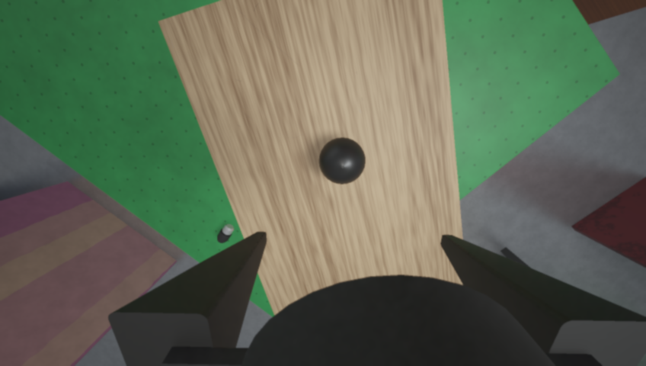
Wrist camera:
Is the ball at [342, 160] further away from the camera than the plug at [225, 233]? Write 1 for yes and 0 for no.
0
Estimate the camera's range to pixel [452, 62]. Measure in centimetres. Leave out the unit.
33.2
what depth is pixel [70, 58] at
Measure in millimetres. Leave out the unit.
350
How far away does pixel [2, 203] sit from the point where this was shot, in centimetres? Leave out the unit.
111.3
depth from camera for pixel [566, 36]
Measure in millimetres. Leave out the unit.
317
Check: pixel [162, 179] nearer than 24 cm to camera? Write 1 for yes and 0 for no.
0
